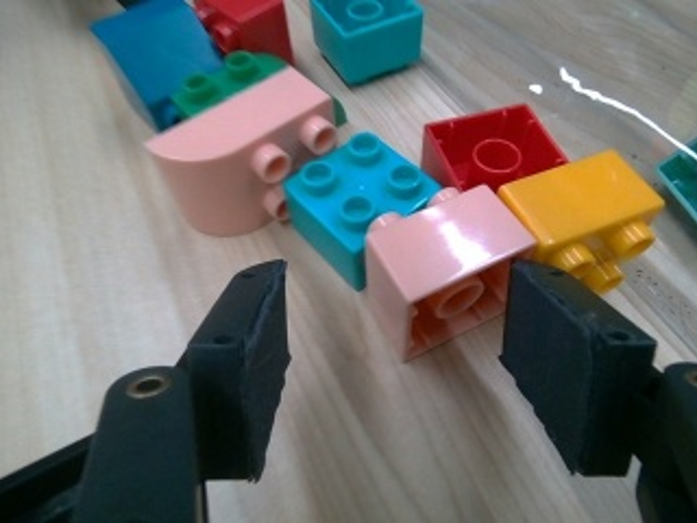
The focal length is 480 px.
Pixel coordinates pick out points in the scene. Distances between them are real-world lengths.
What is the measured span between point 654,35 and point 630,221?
0.435ft

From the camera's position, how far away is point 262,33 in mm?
164

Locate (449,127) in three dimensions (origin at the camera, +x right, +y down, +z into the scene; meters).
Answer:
(0.028, -0.037, 0.132)

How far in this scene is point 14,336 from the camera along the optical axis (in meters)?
0.13

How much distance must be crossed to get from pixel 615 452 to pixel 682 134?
5.31 inches

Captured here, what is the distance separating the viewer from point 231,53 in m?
0.16

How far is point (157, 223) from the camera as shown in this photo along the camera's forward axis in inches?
5.92

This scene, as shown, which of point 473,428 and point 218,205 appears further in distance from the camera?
point 218,205

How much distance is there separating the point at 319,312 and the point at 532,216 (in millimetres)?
60

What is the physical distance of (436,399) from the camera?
0.375ft

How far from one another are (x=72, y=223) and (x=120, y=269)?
2.8 centimetres

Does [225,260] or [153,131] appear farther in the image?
[153,131]

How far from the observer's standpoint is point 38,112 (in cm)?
18.5

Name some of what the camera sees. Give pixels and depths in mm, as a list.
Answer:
- yellow brick [580, 201]: 105 mm
- cyan brick [353, 201]: 122 mm
- red brick [493, 147]: 127 mm
- glossy pink brick [441, 271]: 97 mm

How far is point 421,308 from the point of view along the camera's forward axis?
4.35 inches

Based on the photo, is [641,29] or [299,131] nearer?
[299,131]

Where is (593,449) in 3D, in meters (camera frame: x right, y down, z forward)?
(0.036, 0.028, 0.070)

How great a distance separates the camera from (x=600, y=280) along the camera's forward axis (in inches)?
4.59
